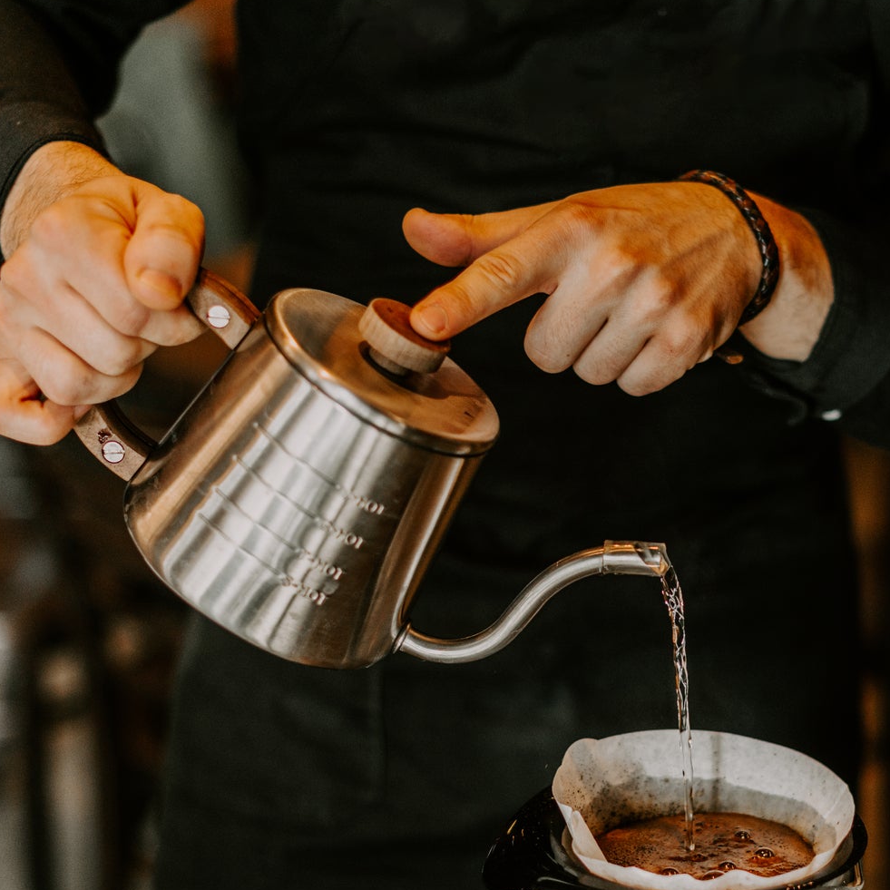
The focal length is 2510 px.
How far off is the stainless steel kettle at [320, 483] from whoever took this picture? Measure in cm. 97.4 centimeters
If I'm looking through this camera, how far away is the paper coffee filter at [718, 787]? Measure in cm. 108.1 centimeters
Estimate how far from the lens the shirt sleeve cuff at [848, 323] is. Measure in cm. 116.9 centimeters
The kettle lid at [375, 386] from the shirt sleeve cuff at [848, 323], distance? Measure in cm. 29.4 centimeters
Say whether the kettle lid at [375, 386] is located less than 42 centimeters from the camera that shot this. Reply YES or NO. NO
Find the distance between the point at [550, 688] and the camera. Measure in cm. 130.9 centimeters
Please report the distance between the lens and the point at [415, 687]. Measure in cm. 130.2 centimeters
what's the real distance the stainless steel kettle at [320, 483] to the paper coffee filter at [718, 787]
Measure in cm. 22.8 centimeters
